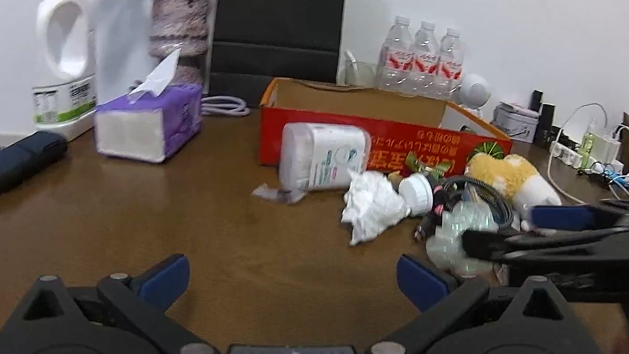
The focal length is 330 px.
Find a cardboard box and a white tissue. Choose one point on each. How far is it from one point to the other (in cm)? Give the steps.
Cardboard box: pixel (432, 128), depth ≈ 35.6 cm
White tissue: pixel (374, 207), depth ≈ 27.0 cm
Gap across the image ≈ 12.5 cm
Depth gap = 35.6 − 27.0 = 8.6 cm
Total distance = √(gap across the image² + depth gap²) = √(12.5² + 8.6²) = 15.2 cm
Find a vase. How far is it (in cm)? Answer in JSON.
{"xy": [179, 12], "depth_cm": 57.1}
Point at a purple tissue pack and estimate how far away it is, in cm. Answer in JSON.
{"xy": [150, 128], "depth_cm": 34.5}
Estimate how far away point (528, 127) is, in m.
0.674
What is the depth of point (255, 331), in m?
0.176
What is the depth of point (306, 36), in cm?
59.3
